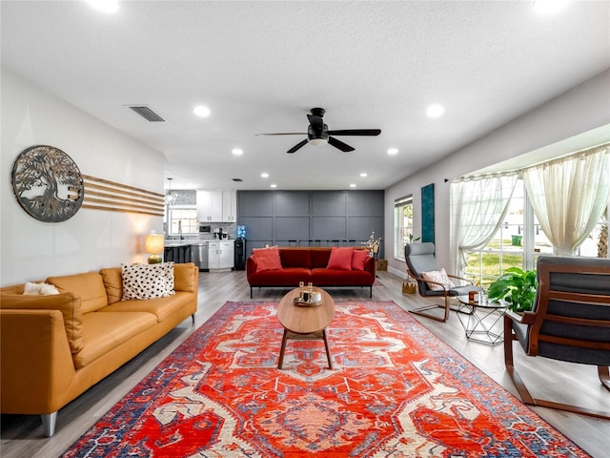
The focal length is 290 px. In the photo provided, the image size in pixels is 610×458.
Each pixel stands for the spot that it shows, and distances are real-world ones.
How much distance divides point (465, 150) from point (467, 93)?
2.01 metres

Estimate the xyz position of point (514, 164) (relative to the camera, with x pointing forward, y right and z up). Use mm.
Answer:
(3846, 2789, 858)

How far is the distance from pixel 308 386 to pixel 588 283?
1976mm

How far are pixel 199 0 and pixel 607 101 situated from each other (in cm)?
320

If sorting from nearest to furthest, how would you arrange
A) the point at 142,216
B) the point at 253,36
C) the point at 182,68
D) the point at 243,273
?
the point at 253,36 < the point at 182,68 < the point at 142,216 < the point at 243,273

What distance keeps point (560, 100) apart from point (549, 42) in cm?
109

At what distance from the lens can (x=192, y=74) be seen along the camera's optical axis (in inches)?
99.0

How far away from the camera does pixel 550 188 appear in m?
3.49

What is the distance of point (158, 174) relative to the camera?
5.01 meters

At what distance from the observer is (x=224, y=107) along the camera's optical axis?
10.4 feet

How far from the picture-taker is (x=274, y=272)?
17.4ft

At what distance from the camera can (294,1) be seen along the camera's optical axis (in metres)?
1.71

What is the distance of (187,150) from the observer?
4891 millimetres

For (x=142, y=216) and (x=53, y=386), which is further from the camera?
(x=142, y=216)

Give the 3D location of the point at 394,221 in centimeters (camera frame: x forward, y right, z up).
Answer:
(852, 263, 21)

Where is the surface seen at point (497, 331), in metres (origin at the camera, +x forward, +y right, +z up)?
(3.38, 2.25, -1.20)

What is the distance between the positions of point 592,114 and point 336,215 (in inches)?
281

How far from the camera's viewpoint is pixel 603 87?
240 centimetres

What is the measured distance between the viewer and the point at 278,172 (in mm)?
6664

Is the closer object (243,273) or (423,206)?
(423,206)

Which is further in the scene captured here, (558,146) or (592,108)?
(558,146)

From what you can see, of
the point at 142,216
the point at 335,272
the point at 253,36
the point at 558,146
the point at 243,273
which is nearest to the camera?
the point at 253,36

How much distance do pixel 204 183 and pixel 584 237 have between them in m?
7.99
